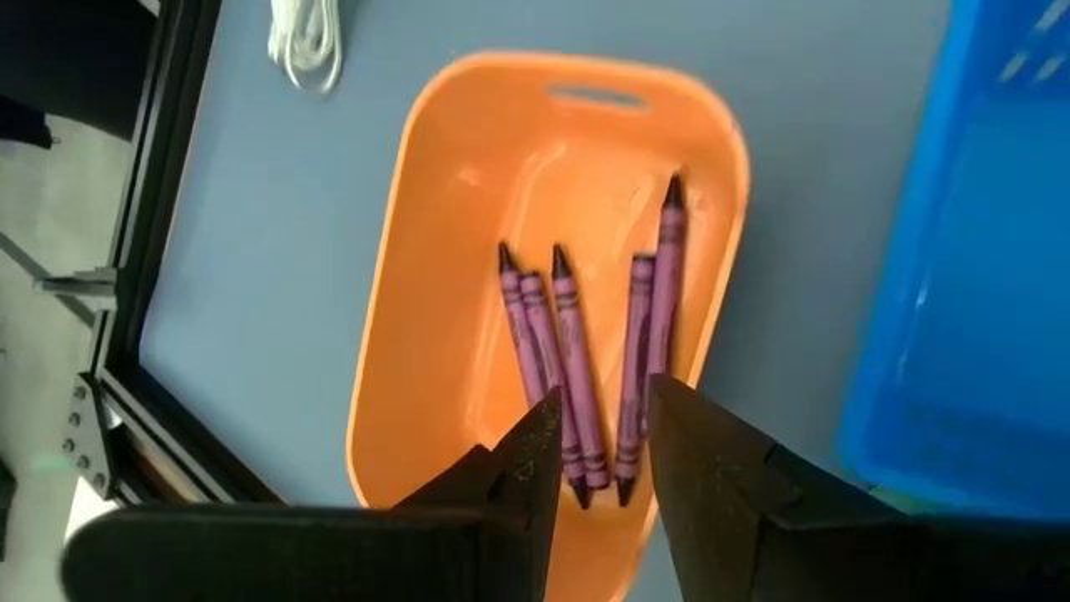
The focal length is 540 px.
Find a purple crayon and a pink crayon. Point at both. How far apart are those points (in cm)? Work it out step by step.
Purple crayon: at (565, 295), depth ~ 20.0 cm
Pink crayon: at (637, 331), depth ~ 18.7 cm
Gap across the image ~ 2.7 cm
Depth gap = 20.0 - 18.7 = 1.3 cm
Straight-line distance = sqrt(gap across the image**2 + depth gap**2) = sqrt(2.7**2 + 1.3**2) = 3.0 cm
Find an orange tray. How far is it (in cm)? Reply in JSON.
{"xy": [552, 136], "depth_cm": 19.4}
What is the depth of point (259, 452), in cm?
29.9
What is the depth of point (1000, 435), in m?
0.14
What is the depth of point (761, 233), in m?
0.18
